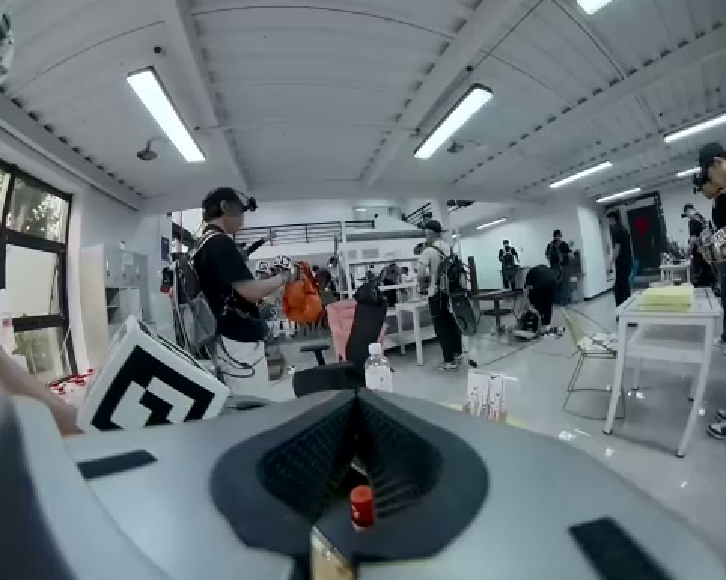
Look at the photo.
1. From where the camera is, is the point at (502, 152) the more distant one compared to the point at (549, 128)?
Yes.
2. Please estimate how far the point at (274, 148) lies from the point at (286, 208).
Approx. 183 centimetres.
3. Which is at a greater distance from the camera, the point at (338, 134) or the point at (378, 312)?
The point at (338, 134).
